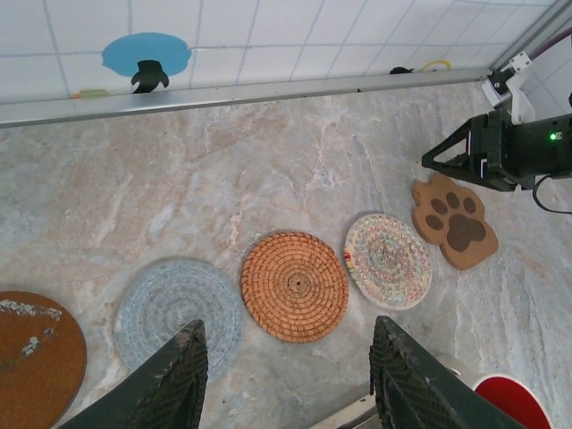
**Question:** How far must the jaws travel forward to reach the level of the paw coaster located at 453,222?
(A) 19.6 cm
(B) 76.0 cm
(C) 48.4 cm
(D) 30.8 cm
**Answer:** (D)

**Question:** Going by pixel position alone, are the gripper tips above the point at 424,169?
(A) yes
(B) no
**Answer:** (B)

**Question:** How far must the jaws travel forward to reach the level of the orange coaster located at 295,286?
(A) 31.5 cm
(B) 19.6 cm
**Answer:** (B)

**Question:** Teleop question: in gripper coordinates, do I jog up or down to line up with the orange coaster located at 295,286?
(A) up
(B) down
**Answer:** (B)

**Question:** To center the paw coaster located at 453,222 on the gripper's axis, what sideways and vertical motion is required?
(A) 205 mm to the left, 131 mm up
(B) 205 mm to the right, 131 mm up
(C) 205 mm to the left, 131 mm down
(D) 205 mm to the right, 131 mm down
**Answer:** (D)

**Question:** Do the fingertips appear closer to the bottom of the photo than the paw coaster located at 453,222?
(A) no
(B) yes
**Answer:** (B)

